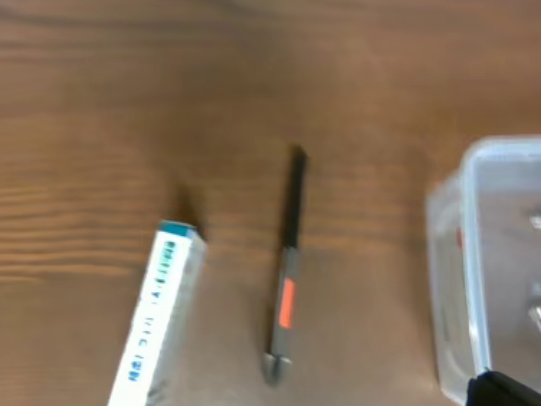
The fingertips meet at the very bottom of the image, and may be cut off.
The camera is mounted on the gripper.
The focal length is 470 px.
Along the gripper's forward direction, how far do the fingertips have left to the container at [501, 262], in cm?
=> 26.0 cm
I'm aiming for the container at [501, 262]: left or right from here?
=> Right
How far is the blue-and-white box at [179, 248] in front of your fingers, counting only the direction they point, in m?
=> 0.202 m
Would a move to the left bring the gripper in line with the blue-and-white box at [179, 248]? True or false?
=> True
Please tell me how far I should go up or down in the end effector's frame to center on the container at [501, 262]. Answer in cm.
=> Down: 11.7 cm
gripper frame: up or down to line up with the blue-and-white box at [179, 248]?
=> Down
